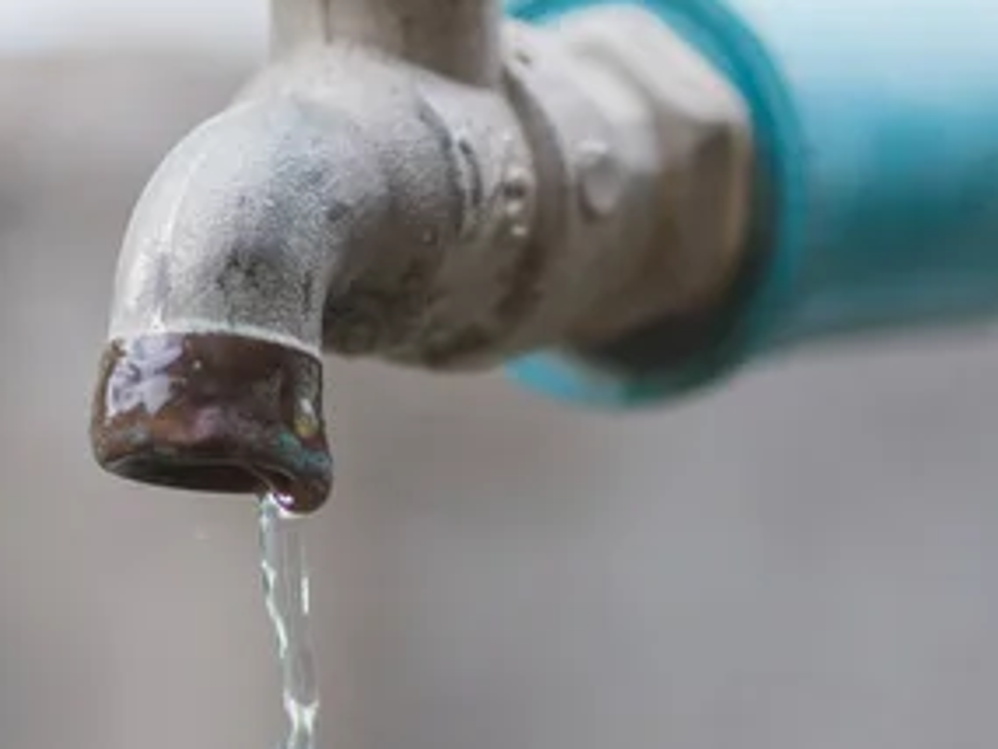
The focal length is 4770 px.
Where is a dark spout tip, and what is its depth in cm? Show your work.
Position in the image: (215, 418)
Endpoints: (99, 393), (327, 439)
Apparent size = √((327 − 99)² + (439 − 393)²) = 233 px
Actual size ≈ 1.8 cm
Depth = focal length × actual size / apparent size = 4770 × 1.8 / 233 = 36.8 cm
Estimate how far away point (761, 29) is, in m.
0.446
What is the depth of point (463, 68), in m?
0.420
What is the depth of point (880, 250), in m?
0.449
